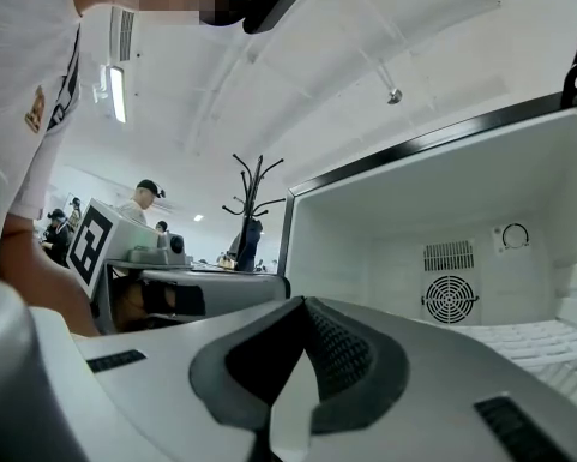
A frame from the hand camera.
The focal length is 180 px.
fan vent (x, y) - column 448, row 298
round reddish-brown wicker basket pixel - Not in this picture
